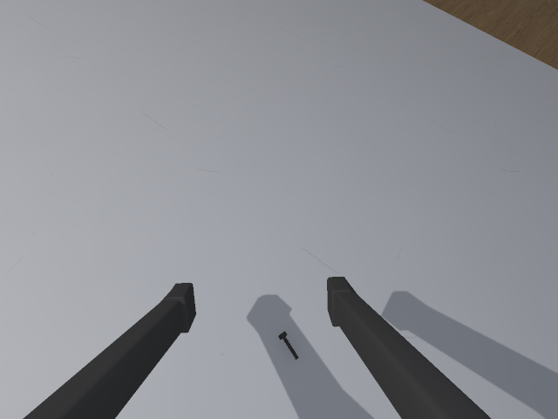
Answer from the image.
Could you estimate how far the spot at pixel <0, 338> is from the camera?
Close to 7.3 inches.
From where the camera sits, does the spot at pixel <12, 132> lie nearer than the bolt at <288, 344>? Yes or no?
no
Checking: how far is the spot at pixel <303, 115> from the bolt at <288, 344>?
Best guess: 7.7 inches.
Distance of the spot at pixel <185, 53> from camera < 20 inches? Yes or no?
yes
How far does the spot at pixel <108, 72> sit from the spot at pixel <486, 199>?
Somewhere around 14.0 inches.
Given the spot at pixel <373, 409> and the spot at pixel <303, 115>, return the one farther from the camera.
Probably the spot at pixel <303, 115>.
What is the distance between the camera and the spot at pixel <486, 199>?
It's 10.4 inches away.
